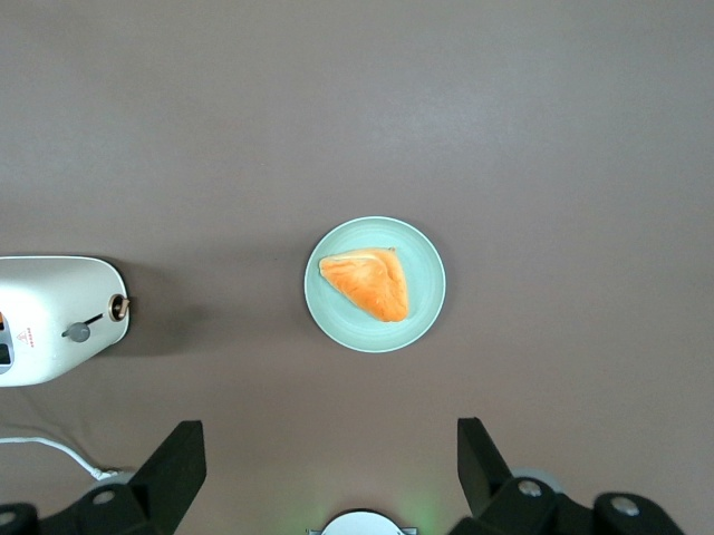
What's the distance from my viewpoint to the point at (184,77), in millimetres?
579 mm
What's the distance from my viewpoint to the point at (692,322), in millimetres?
640 mm
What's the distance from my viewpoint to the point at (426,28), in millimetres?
562 mm
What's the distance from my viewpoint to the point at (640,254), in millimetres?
620 mm
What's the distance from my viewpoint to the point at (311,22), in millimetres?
563 mm
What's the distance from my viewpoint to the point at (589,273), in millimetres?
627 mm
